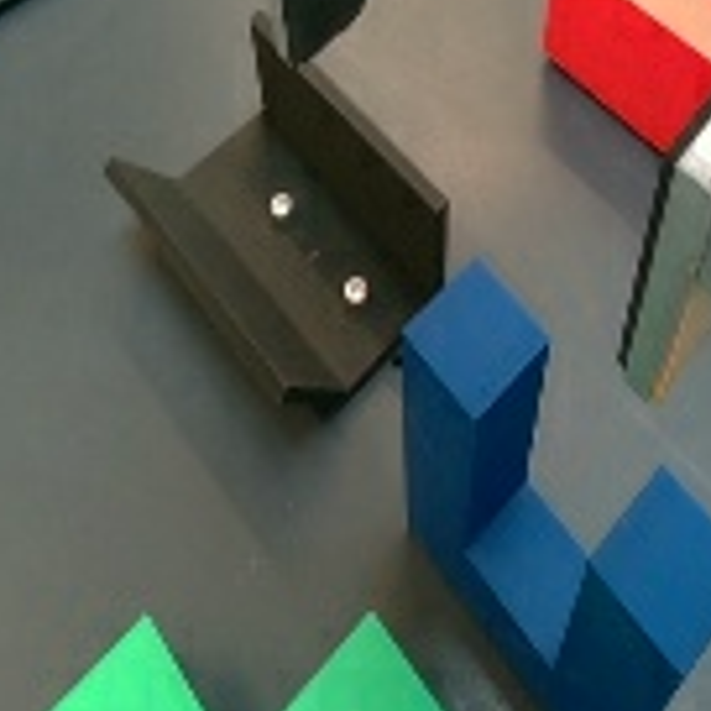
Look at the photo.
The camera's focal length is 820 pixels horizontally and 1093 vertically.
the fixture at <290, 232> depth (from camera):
36.7 centimeters.
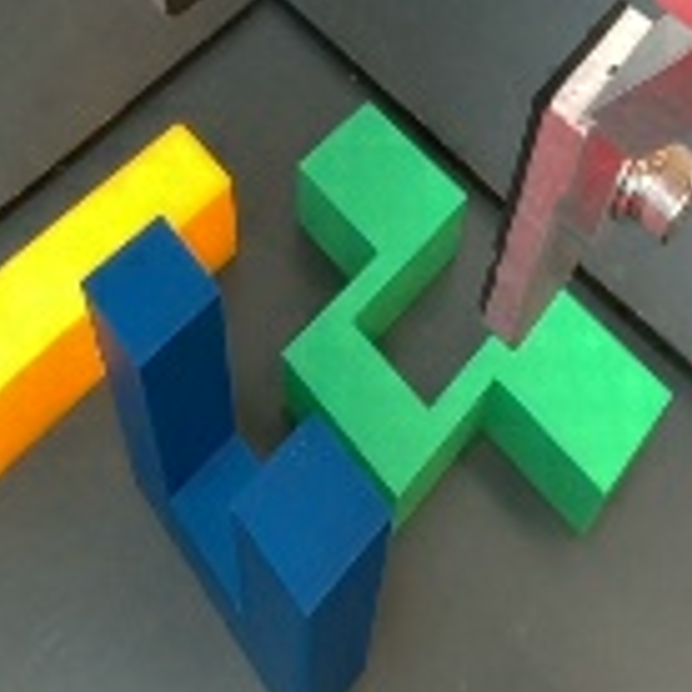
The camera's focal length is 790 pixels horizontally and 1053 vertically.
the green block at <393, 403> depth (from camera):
29.6 centimeters.
